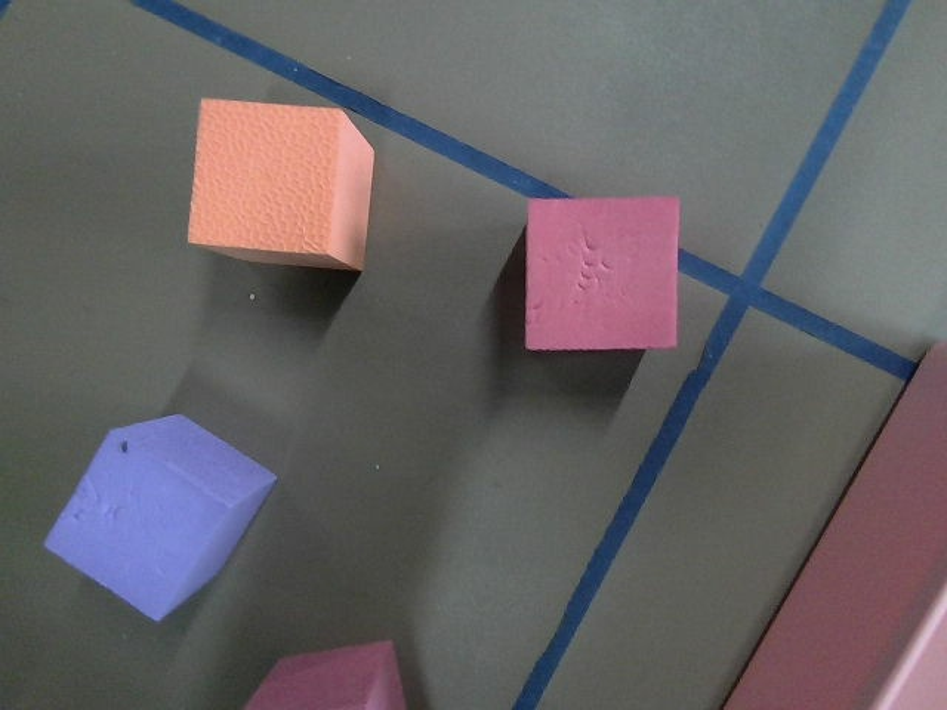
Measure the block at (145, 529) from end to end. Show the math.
Actual span ~ 8.1 cm
Opposite edges: (109, 587), (208, 431)
Span in pixels = sqrt((208 - 109)**2 + (587 - 431)**2) = 185 px
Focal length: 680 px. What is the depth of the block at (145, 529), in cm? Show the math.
Depth = focal length * actual span / span in pixels = 680 * 8.1 / 185 = 29.8 cm
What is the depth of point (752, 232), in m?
0.325
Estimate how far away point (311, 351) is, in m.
0.340
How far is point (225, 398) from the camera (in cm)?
34.4
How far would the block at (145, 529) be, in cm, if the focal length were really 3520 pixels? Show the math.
Depth = focal length * actual span / span in pixels = 3520 * 8.1 / 185 = 154.1 cm
